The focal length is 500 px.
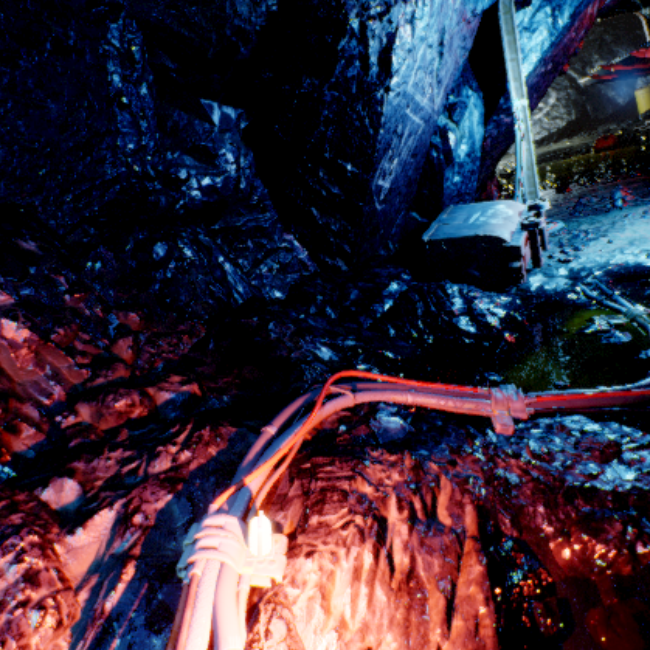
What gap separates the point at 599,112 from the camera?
19619 millimetres

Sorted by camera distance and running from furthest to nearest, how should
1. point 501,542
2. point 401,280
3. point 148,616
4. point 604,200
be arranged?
1. point 604,200
2. point 401,280
3. point 501,542
4. point 148,616

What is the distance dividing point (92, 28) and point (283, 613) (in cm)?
327

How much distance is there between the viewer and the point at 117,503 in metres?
2.35

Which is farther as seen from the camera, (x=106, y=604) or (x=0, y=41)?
(x=0, y=41)

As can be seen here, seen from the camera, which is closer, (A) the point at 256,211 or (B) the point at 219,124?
(B) the point at 219,124

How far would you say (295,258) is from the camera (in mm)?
5411

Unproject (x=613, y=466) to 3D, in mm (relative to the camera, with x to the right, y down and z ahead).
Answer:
(1506, 715, 2612)

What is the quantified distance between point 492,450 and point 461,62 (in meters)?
5.53

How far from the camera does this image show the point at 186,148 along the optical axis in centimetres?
389

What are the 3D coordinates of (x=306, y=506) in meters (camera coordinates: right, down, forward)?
(-0.07, 0.79, 2.35)

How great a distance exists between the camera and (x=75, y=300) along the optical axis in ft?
10.2

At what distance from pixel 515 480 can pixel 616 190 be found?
7115 millimetres

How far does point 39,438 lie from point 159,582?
1174 millimetres

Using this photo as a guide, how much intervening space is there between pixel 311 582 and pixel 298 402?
1133mm

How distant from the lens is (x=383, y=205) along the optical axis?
601 centimetres

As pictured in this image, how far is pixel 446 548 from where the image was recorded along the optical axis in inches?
88.3

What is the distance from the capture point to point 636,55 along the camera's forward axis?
9490 millimetres

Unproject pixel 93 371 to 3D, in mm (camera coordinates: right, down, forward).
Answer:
(-1329, 242, 3033)

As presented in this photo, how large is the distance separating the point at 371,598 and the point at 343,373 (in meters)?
1.42

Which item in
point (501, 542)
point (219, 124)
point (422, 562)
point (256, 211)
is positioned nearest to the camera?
point (422, 562)

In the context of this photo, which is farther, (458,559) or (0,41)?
(0,41)

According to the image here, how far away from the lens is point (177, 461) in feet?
8.42
